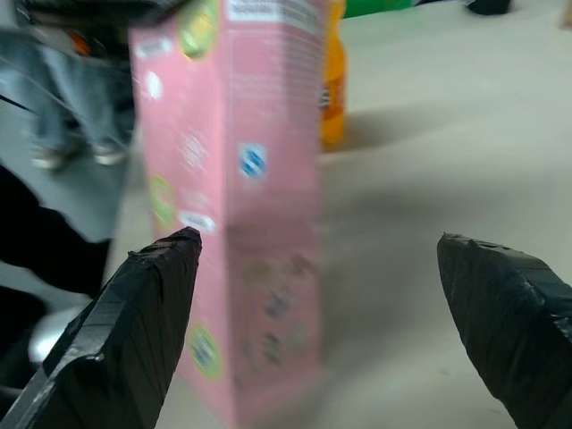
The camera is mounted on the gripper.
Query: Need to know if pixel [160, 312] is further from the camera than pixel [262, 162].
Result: no
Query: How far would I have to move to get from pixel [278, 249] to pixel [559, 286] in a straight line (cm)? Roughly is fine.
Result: about 9 cm
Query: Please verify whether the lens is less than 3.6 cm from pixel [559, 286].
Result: no
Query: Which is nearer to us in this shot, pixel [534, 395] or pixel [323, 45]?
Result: pixel [534, 395]
